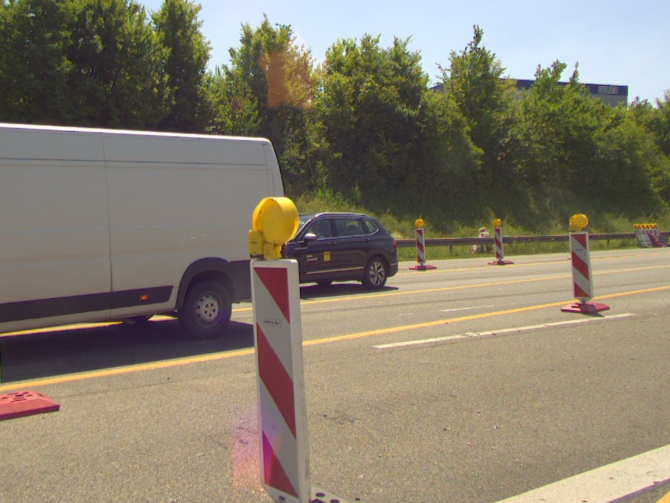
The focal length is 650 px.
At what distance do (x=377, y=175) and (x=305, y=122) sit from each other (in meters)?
4.78

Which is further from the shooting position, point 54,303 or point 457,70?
point 457,70

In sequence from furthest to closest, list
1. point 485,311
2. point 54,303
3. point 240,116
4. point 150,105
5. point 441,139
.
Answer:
point 441,139 → point 240,116 → point 150,105 → point 485,311 → point 54,303

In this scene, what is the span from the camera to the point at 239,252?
8.35m

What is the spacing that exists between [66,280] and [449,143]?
3477 centimetres

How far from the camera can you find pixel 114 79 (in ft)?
91.4

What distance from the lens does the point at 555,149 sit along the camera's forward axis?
44.7 metres

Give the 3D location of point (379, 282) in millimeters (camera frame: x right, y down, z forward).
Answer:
(922, 634, 14641)

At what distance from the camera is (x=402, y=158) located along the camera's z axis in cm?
3631

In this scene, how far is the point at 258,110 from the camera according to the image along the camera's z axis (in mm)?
33620

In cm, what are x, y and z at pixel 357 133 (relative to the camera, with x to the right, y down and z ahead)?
(118, -648, 3770)

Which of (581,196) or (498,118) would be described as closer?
(498,118)

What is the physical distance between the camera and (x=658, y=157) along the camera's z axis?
178 feet

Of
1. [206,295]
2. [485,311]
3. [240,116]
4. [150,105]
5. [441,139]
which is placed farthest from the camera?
[441,139]

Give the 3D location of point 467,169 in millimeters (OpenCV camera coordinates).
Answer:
(7418, -4592, 39124)

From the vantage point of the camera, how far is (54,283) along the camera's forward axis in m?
6.58

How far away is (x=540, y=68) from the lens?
46112 millimetres

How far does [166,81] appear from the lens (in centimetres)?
2832

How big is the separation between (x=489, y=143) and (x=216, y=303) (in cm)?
3596

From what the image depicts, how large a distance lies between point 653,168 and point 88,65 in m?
42.2

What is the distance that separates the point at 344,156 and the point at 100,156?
3028cm

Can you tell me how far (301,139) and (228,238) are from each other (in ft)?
89.7

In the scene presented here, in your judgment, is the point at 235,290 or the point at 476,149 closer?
the point at 235,290
